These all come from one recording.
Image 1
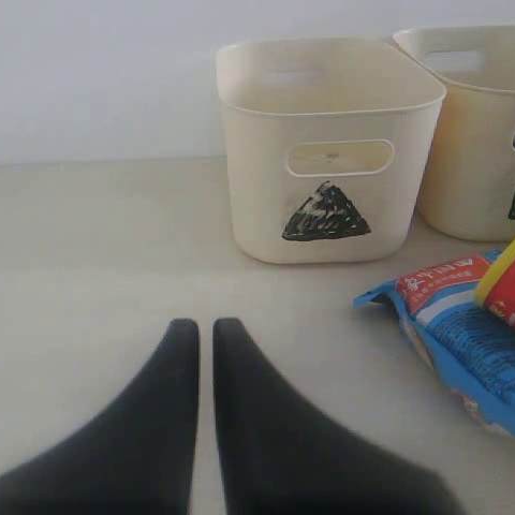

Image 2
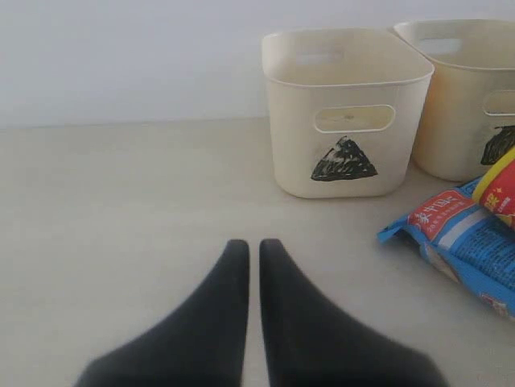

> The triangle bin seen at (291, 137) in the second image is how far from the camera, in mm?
418
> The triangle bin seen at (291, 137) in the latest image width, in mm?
156
